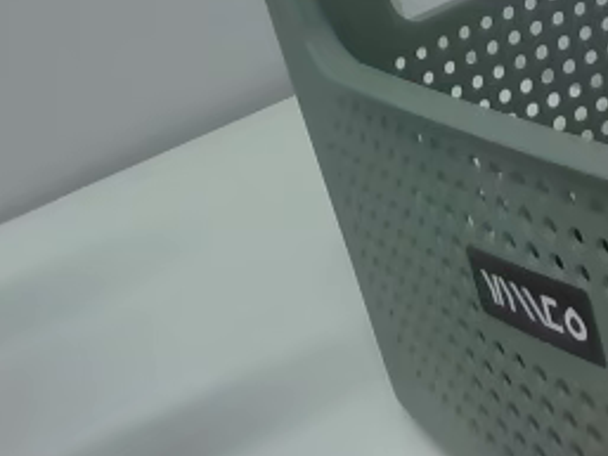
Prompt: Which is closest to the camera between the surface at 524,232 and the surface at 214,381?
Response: The surface at 524,232

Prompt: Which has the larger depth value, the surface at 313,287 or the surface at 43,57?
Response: The surface at 43,57

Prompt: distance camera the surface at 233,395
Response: Around 596 mm

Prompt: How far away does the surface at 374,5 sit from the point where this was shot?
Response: Around 534 mm

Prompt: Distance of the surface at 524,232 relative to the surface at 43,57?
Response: Around 565 mm

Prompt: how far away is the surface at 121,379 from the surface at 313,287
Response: Around 99 mm

